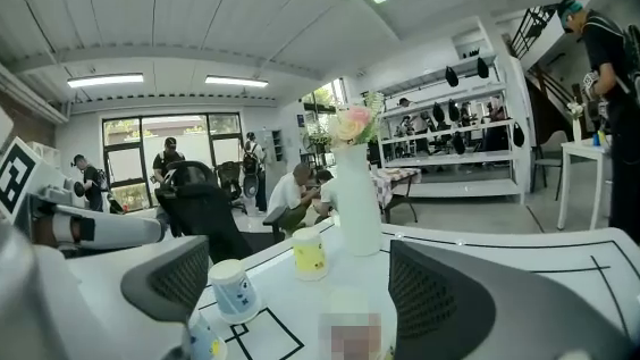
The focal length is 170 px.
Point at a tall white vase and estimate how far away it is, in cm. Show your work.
Position in the image: (359, 211)
Edge pixels: (338, 204), (375, 197)
Span in pixels = √((375 − 338)² + (204 − 197)²) = 38 px
Real span ≈ 7.9 cm
Distance = focal length × real span / span in pixels = 170 × 7.9 / 38 = 35.3 cm
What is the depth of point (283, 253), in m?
0.398
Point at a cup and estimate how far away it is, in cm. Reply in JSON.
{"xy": [238, 301], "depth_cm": 20.4}
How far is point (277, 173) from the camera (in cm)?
465.9
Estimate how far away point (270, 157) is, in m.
4.576
